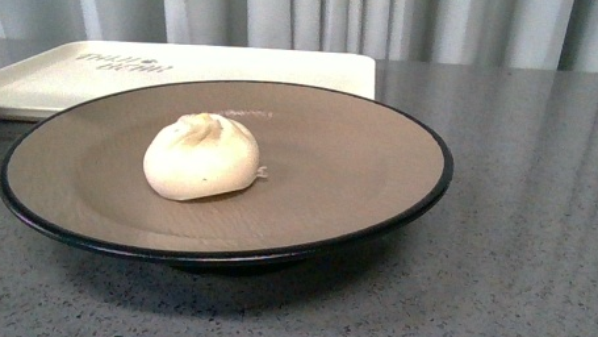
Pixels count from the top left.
> If the bun stays put, which way does the plate at (426,177) go to reach it, right or left?
Left
> Is the width of the bun over 1 inch?
Yes
